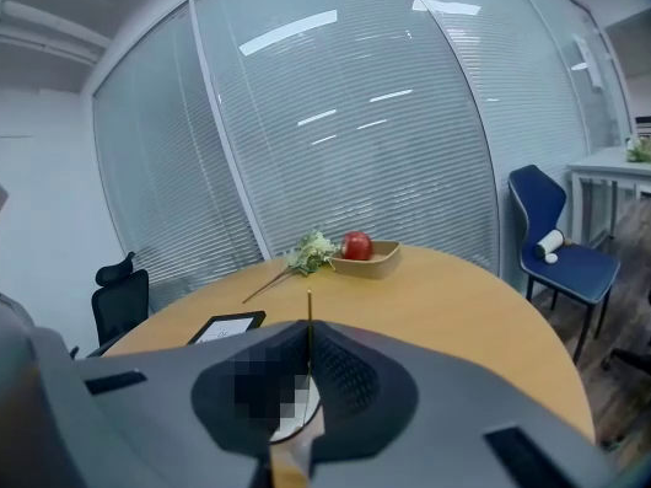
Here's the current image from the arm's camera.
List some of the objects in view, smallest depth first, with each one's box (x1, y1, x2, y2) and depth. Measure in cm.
- black framed document: [188, 311, 265, 344]; 36.1 cm
- red apple: [341, 231, 372, 261]; 44.4 cm
- wooden tray: [330, 241, 402, 279]; 45.4 cm
- white flower: [285, 230, 338, 275]; 53.5 cm

